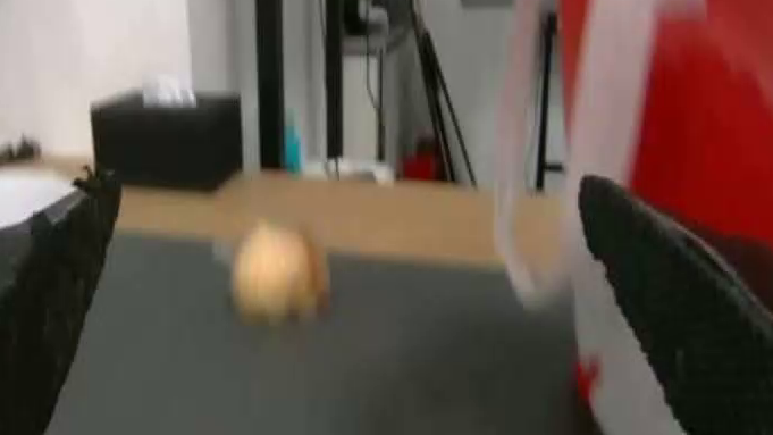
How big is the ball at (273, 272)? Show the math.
Actual size ≈ 9.0 cm
Edge pixels: (232, 272), (327, 272)
Size in pixels = 327 - 232 = 95 px
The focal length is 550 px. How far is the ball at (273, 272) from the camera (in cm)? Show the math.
Depth = focal length × actual size / size in pixels = 550 × 9.0 / 95 = 52.1 cm
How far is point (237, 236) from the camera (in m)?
0.675
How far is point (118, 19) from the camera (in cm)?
94.3
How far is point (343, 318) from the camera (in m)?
0.511
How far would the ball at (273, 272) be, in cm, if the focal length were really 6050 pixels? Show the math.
Depth = focal length × actual size / size in pixels = 6050 × 9.0 / 95 = 573.2 cm
